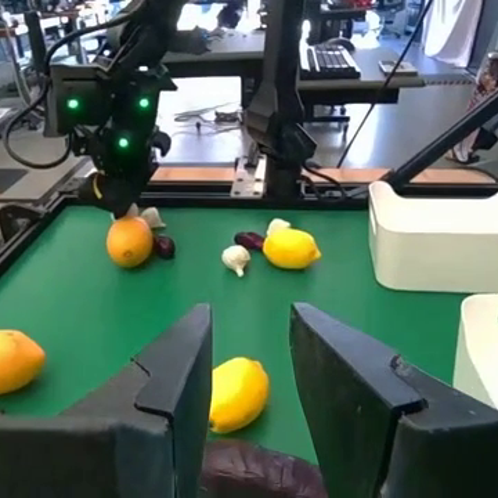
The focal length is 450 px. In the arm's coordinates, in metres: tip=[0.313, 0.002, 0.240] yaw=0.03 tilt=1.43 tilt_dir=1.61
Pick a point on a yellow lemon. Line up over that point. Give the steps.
Yellow lemon: at (292, 251)
Going straight down, the gripper lands: below the picture
Error right in the picture ≈ 0.077 m
Error up in the picture ≈ 0.388 m
Picture right, in the arm's axes = (cos(yaw), sin(yaw)) = (cos(0.03), sin(0.03)) = (1.000, 0.030)
Picture up, in the arm's axes = (-sin(yaw), cos(yaw)) = (-0.030, 1.000)
Move = error right × picture right + error up × picture up = 0.077 × (1.000, 0.030) + 0.388 × (-0.030, 1.000) = (0.065, 0.390) m
Target = tip + move = (0.313, 0.002) + (0.065, 0.390) = (0.378, 0.392) m
Length of the move = √(0.065² + 0.390²) = 0.395 m
Lined up before moving (within 0.02 m)? 0.395 ≥ 0.02, so no
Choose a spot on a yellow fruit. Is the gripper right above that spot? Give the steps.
Yellow fruit: at (240, 392)
Going straight down, the gripper lands: below the picture
Error right in the picture ≈ 0.002 m
Error up in the picture ≈ 0.172 m
Picture right, in the arm's axes = (cos(yaw), sin(yaw)) = (cos(0.03), sin(0.03)) = (1.000, 0.030)
Picture up, in the arm's axes = (-sin(yaw), cos(yaw)) = (-0.030, 1.000)
Move = error right × picture right + error up × picture up = 0.002 × (1.000, 0.030) + 0.172 × (-0.030, 1.000) = (-0.003, 0.172) m
Target = tip + move = (0.313, 0.002) + (-0.003, 0.172) = (0.310, 0.174) m
Length of the move = √((-0.003)² + 0.172²) = 0.172 m
Lined up (within 0.02 m)? 0.172 ≥ 0.02, so no
